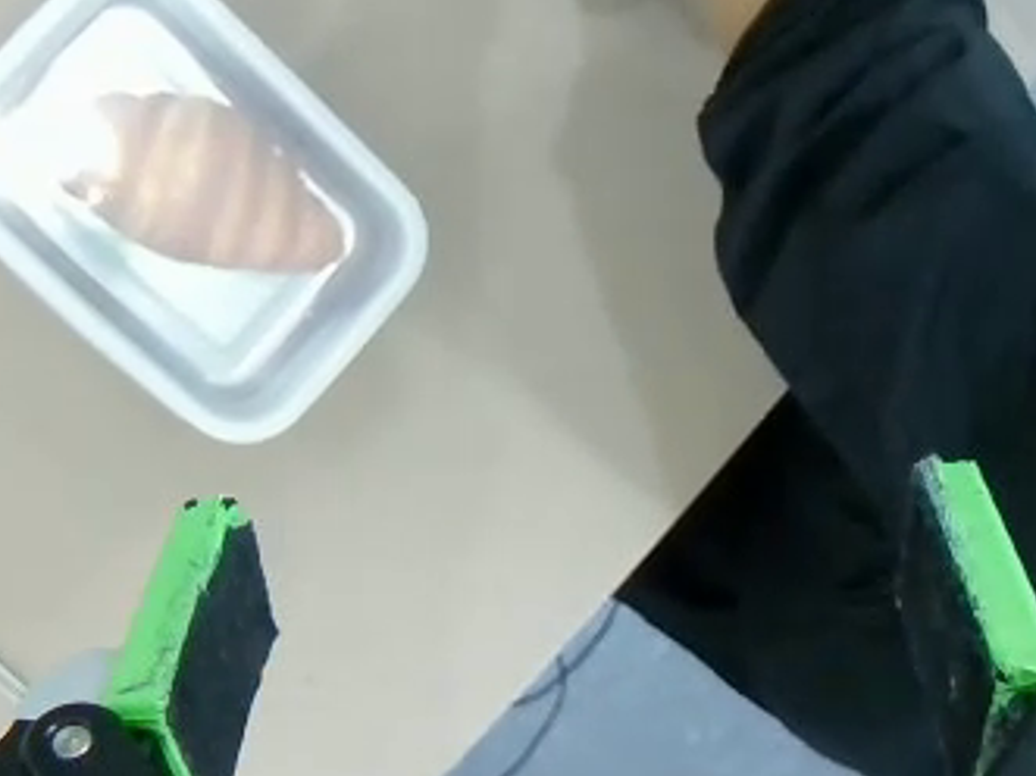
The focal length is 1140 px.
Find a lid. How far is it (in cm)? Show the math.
Location: (136, 154)
Opposite edges: (67, 318), (296, 78)
Size in the image = √((296 − 67)² + (318 − 78)²) = 332 px
Real size ≈ 13.6 cm
Distance = focal length × real size ÷ size in the image = 1140 × 13.6 ÷ 332 = 46.7 cm
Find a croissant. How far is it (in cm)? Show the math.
Location: (198, 189)
Opposite edges: (189, 261), (242, 117)
Size in the image = √((242 − 189)² + (261 − 117)²) = 153 px
Real size ≈ 6.5 cm
Distance = focal length × real size ÷ size in the image = 1140 × 6.5 ÷ 153 = 48.4 cm
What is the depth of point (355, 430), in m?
0.53
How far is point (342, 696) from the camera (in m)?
0.53
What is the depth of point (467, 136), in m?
0.55
